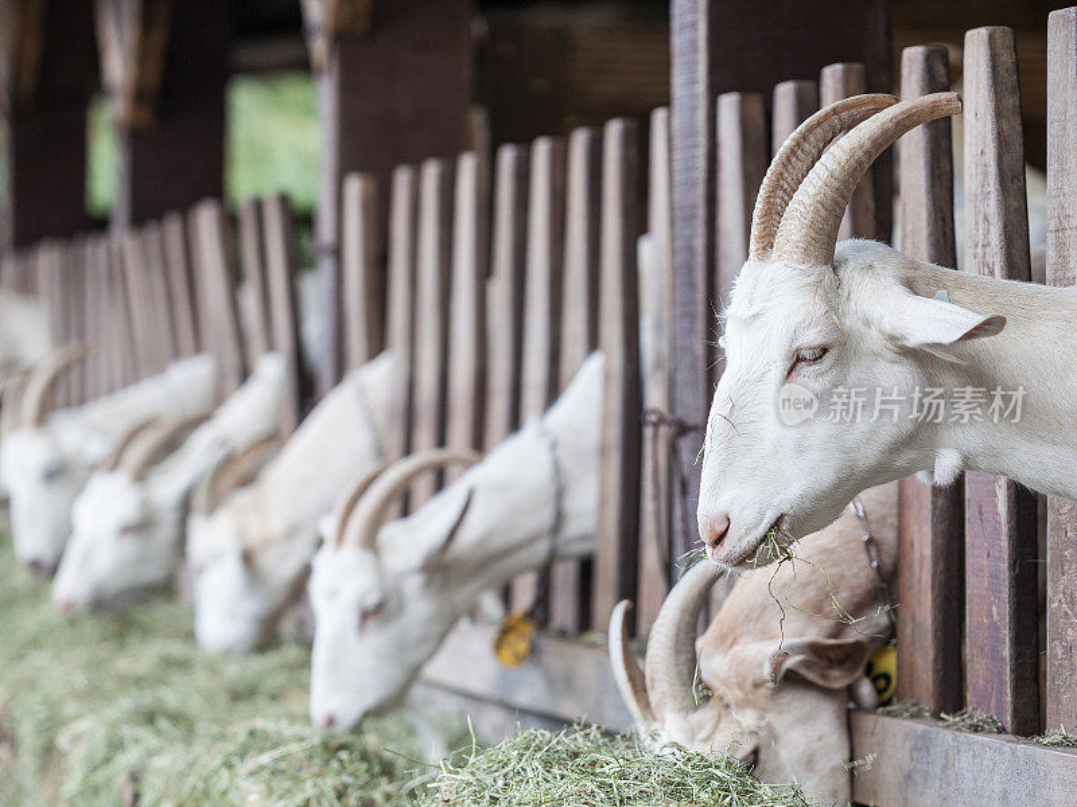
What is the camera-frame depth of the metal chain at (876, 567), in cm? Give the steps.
Edge pixels: (860, 496), (891, 640)
Physical span across the line of sight ~ 34.2 cm
Span in pixels = sqrt((891 - 860)**2 + (640 - 496)**2) = 147 px
Focal length ~ 1300 px
Depth = focal length * physical span / span in pixels = 1300 * 34.2 / 147 = 302.4 cm
